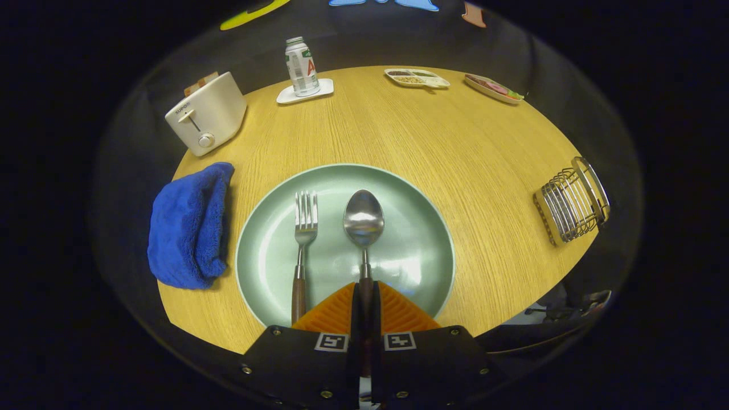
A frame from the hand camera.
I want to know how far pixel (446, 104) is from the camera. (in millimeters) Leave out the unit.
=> 310
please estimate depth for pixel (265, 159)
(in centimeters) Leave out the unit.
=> 23.9
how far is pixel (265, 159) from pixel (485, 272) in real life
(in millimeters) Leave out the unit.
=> 339
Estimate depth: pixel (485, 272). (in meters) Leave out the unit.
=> 0.170
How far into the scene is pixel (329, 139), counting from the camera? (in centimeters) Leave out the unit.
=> 25.3
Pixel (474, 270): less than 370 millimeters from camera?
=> yes
